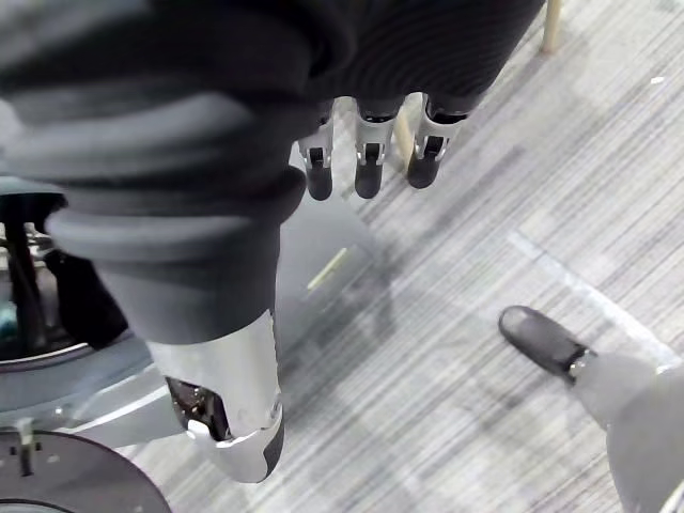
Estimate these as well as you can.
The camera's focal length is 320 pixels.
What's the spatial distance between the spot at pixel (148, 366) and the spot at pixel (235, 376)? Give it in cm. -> 43.4 centimetres
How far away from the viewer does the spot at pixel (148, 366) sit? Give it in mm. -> 423 millimetres
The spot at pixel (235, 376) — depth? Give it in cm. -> 6.6 centimetres
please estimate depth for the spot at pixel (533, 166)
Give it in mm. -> 599 millimetres
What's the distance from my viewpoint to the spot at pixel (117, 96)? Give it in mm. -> 42 millimetres
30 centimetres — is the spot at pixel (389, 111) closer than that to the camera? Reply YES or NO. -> YES
